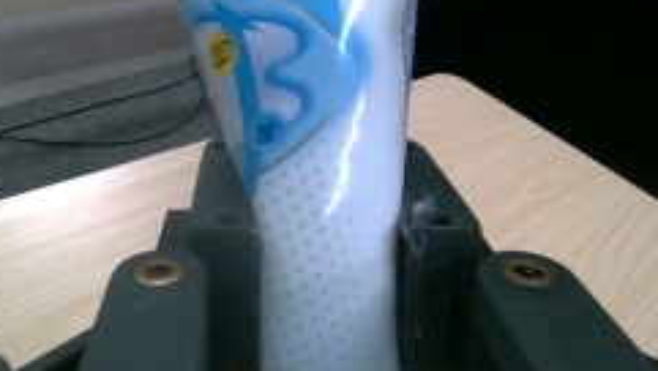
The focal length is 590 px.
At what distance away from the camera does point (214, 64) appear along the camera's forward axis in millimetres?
81

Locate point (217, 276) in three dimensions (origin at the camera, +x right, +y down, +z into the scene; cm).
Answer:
(-1.5, 1.2, 7.9)

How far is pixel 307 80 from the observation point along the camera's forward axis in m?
0.080

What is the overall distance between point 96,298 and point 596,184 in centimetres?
43.1

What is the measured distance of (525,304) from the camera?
71mm

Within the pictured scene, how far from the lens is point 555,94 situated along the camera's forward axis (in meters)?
0.955

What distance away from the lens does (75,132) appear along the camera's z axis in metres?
1.477

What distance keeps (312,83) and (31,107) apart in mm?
1634

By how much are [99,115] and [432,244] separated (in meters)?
1.624

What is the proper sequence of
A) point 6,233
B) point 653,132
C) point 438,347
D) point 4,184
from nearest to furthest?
point 438,347
point 6,233
point 653,132
point 4,184

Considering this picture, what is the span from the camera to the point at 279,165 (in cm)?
8.2

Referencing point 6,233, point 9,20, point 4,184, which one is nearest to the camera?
point 6,233

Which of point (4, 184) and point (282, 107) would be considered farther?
point (4, 184)

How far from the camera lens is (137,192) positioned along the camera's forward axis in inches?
15.43

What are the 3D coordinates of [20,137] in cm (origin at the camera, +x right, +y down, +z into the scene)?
(-76.9, -11.7, 139.0)

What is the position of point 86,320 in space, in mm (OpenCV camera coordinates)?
(-130, 73, 309)

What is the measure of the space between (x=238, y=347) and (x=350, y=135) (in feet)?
0.108

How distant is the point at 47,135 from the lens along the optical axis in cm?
143.8

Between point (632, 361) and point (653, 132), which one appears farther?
point (653, 132)

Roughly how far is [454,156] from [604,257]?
5.35 inches

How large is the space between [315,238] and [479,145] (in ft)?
1.607

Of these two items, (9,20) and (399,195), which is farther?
(9,20)

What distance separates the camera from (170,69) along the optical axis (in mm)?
1848
